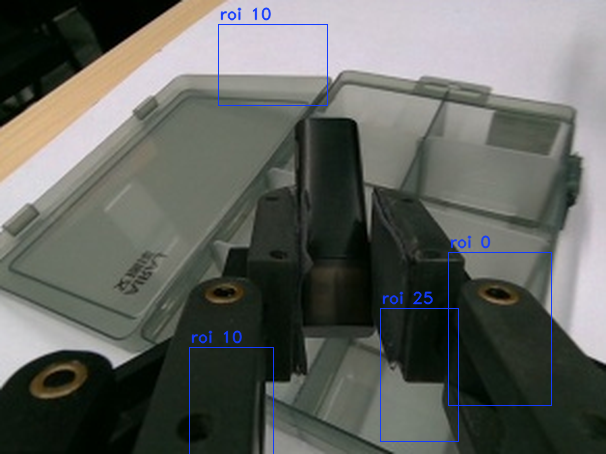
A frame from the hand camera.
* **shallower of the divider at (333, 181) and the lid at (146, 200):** divider
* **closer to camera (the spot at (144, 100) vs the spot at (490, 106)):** spot at (490, 106)
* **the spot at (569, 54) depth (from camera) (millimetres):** 339
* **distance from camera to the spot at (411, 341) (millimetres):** 79
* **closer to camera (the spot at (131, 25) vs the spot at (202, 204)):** spot at (202, 204)
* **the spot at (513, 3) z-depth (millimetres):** 404
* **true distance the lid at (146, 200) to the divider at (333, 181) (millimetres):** 193
